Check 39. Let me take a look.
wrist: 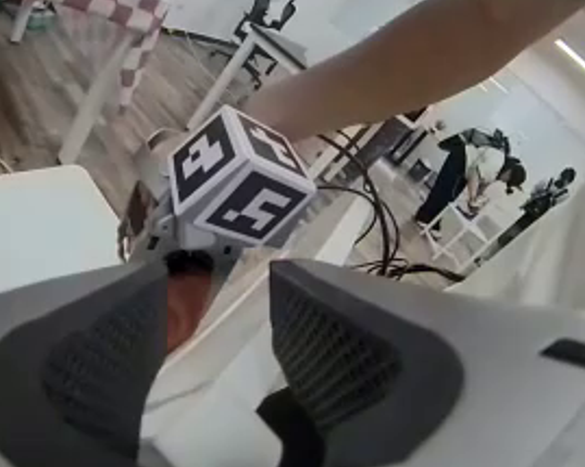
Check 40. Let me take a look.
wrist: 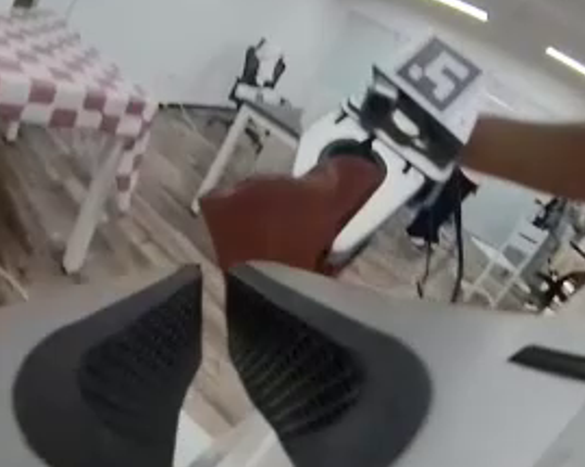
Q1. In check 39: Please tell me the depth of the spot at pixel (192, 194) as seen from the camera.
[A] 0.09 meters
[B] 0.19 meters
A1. [B] 0.19 meters

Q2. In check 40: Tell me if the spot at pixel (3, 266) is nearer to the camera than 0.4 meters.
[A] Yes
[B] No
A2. [B] No

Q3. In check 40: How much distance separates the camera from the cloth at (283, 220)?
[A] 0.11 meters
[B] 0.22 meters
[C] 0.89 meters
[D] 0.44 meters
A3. [B] 0.22 meters

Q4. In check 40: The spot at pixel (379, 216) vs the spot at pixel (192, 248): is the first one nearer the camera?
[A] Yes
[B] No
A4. [A] Yes

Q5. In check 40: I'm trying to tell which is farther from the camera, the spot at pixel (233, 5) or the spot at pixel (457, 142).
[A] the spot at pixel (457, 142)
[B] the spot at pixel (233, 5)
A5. [B] the spot at pixel (233, 5)

